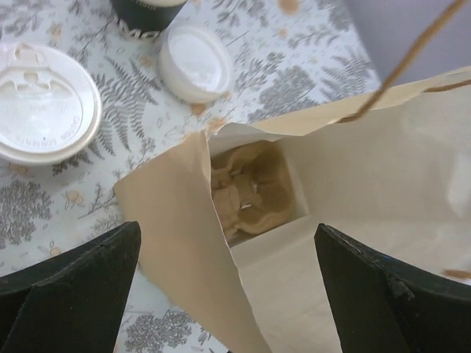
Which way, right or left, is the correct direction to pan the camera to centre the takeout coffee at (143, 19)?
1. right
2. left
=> 2
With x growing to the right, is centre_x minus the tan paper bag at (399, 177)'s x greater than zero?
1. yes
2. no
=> 2
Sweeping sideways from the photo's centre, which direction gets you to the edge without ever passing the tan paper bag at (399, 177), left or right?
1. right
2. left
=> 2
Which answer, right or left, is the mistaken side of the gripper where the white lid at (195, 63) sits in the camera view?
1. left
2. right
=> 2
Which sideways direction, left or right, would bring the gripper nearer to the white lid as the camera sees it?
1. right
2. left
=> 2
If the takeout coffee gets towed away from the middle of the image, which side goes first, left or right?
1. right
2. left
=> 2
